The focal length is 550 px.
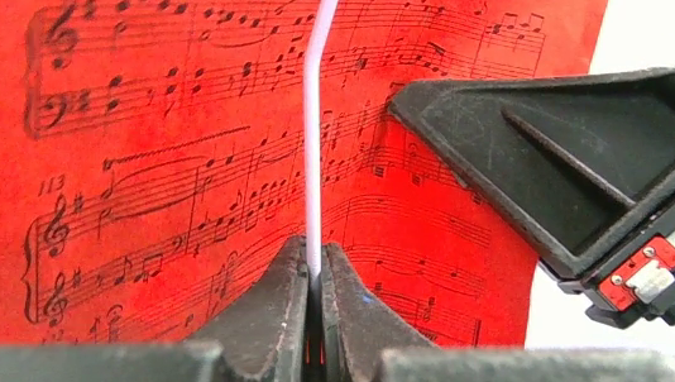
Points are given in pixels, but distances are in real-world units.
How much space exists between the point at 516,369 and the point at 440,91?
15.8 centimetres

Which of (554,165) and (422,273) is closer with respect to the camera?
(554,165)

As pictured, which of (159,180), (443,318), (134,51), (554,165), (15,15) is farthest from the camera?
(443,318)

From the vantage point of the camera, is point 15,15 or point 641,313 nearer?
point 15,15

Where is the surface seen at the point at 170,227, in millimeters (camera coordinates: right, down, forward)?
(-43, 9, 140)

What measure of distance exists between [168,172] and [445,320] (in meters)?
0.12

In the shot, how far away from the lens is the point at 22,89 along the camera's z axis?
0.318 feet

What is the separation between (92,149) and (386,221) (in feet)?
0.38

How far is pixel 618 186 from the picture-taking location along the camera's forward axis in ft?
0.51

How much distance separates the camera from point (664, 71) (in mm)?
158

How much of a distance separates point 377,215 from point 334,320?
115 mm

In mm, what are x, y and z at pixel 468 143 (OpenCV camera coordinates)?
(42, -15, 176)

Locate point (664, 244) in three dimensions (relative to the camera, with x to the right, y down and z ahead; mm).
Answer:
(80, 13, 136)

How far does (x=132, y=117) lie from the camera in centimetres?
11.8

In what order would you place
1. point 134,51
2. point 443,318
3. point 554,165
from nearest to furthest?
1. point 134,51
2. point 554,165
3. point 443,318

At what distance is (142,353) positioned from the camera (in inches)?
1.31

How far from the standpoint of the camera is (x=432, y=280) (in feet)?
0.66

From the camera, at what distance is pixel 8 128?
3.87 inches

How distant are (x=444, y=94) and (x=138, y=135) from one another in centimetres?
10.3

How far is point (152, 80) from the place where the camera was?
118mm

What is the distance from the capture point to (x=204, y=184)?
0.474 feet

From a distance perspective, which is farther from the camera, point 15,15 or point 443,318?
point 443,318
